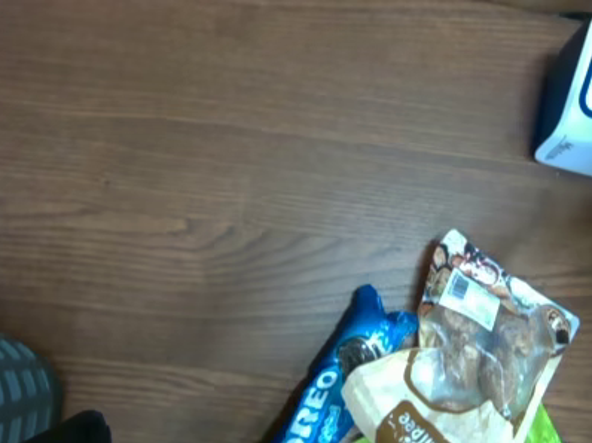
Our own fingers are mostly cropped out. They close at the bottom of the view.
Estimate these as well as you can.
Query: How far must the jaws travel forward to reach the level of the blue Oreo pack @ (372, 333)? No need to be exact.
Result: Approx. 0.26 m
Query: distance left right from fingers to the blue Oreo pack @ (372, 333)? No need to be exact.
Result: Right by 0.01 m
